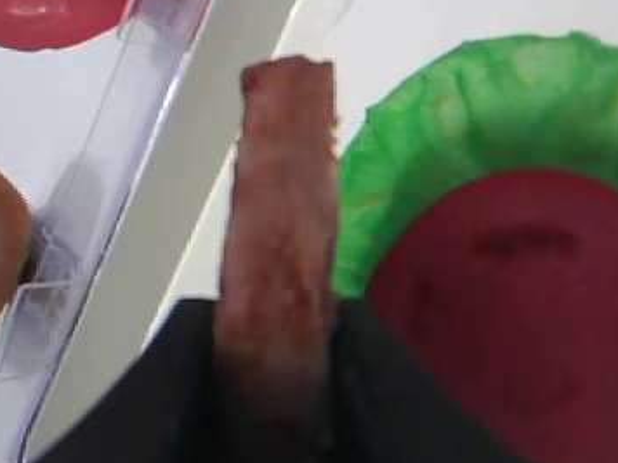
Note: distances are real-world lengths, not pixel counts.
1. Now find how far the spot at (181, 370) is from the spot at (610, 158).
Looks like 10.4 centimeters.
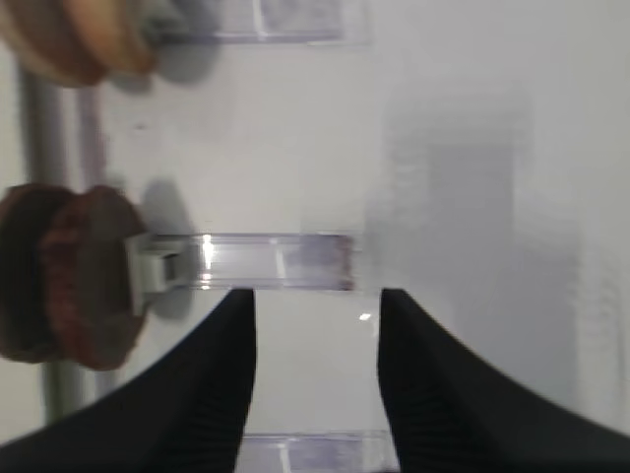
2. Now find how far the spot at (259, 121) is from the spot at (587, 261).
Looks like 21.6 centimeters.
